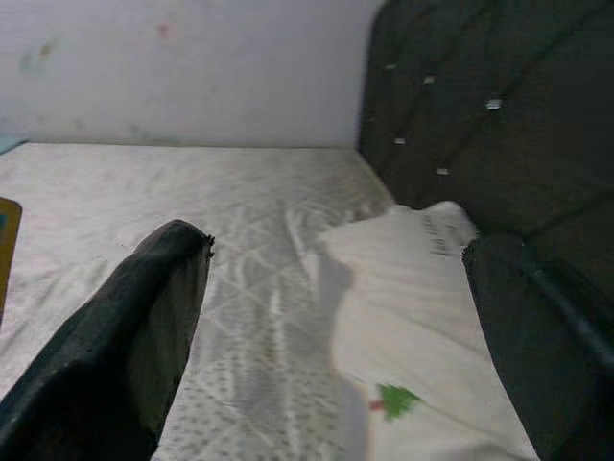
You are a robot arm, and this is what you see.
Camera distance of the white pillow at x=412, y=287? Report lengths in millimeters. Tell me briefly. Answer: The white pillow at x=412, y=287 is at a depth of 518 millimeters.
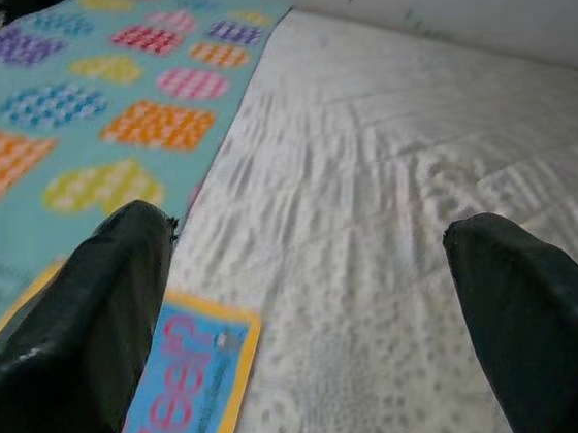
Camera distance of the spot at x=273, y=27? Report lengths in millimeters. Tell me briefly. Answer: The spot at x=273, y=27 is at a depth of 1062 millimeters.
